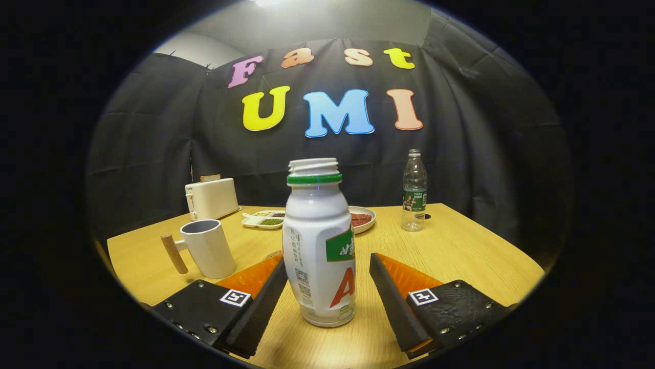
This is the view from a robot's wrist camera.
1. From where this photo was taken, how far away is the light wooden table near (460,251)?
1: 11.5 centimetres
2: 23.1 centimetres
2
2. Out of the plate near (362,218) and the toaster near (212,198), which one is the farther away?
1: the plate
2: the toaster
2
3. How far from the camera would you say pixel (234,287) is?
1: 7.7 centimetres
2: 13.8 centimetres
1
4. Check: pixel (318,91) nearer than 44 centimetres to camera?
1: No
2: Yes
1
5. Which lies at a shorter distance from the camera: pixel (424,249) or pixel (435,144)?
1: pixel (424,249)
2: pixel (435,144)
1
